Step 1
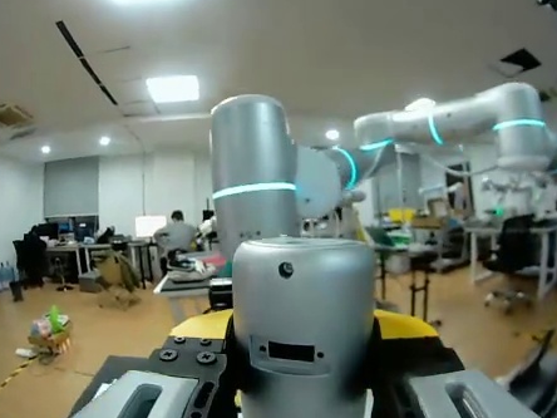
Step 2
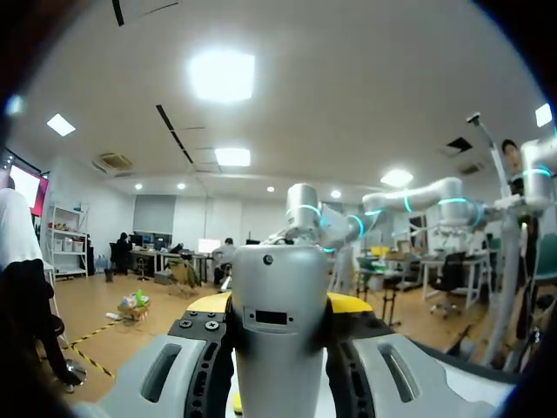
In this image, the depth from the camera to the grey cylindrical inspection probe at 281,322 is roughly 0.07 m.
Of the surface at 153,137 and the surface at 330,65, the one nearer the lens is the surface at 330,65.
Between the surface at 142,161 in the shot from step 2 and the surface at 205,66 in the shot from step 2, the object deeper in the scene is the surface at 142,161 in the shot from step 2.
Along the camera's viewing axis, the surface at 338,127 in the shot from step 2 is 2.23 m out.
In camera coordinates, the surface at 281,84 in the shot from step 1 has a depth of 2.97 m.
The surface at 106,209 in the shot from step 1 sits 4.26 m from the camera.
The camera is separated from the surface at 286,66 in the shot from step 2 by 1.30 m.
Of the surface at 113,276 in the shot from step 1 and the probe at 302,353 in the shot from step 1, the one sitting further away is the surface at 113,276 in the shot from step 1.
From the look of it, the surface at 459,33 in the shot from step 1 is 1.58 m from the camera.
